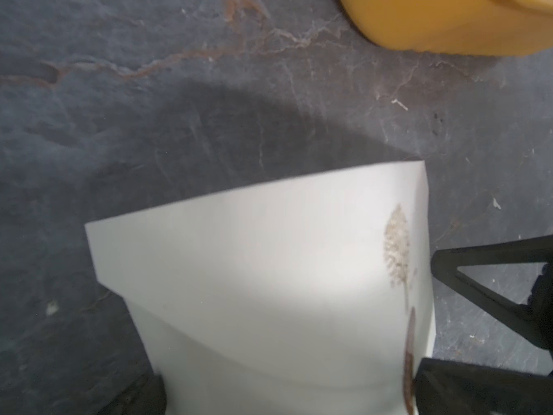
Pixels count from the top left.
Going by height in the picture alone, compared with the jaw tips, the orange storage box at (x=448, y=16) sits higher.
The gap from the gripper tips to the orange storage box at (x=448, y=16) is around 0.146 m.
